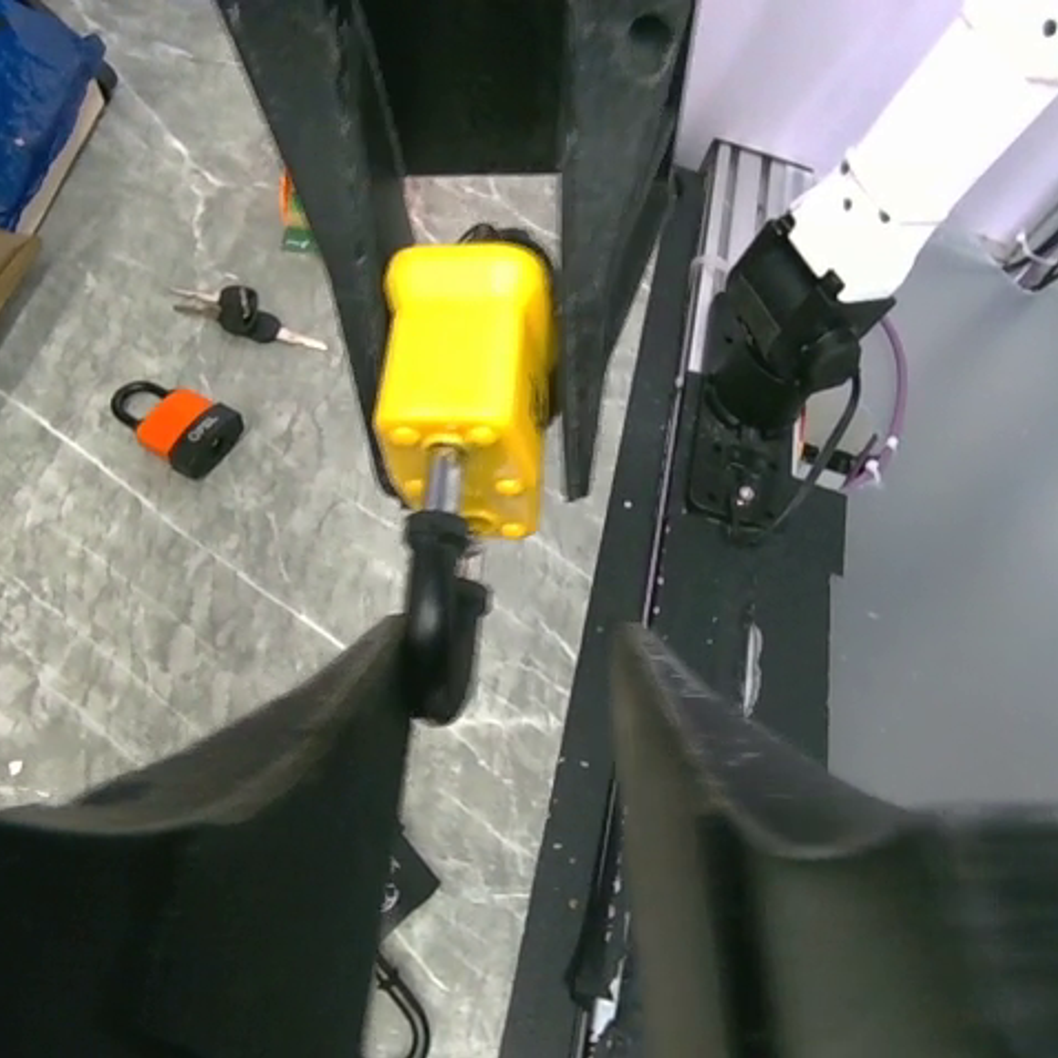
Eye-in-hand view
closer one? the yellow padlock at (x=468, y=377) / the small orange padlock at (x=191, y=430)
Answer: yellow padlock
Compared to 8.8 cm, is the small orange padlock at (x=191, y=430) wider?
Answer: no
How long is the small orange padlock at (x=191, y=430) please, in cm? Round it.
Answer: 8
